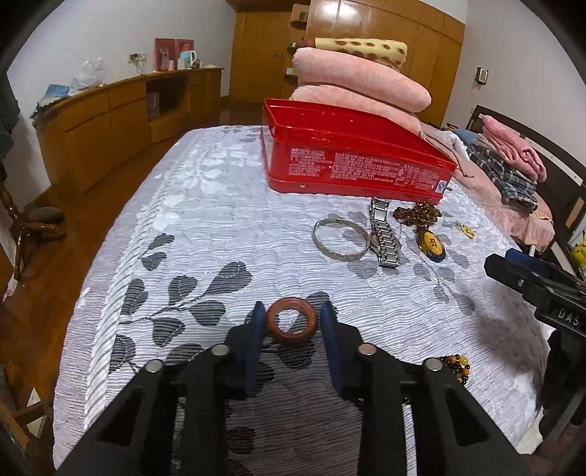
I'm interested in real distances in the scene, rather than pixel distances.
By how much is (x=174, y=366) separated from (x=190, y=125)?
242.6cm

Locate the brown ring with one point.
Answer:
(292, 319)

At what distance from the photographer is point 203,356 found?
0.07m

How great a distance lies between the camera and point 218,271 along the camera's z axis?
0.475ft

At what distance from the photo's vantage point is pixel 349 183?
9.03 inches

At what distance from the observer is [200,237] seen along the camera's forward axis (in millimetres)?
165

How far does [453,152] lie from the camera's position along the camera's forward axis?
74.8cm

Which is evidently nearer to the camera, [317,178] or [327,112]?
[317,178]

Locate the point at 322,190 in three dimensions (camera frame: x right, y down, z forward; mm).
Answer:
(31, -62, 231)

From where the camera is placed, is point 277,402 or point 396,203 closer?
point 277,402

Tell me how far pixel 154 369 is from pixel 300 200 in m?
0.19

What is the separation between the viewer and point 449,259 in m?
0.19

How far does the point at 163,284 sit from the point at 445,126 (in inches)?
150.13

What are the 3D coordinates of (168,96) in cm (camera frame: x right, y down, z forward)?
(-121.7, -149.8, 156.8)

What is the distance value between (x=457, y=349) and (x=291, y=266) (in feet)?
0.46

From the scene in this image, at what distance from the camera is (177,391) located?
6.1 cm

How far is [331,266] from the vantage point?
0.533 ft

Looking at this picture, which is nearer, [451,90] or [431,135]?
[431,135]
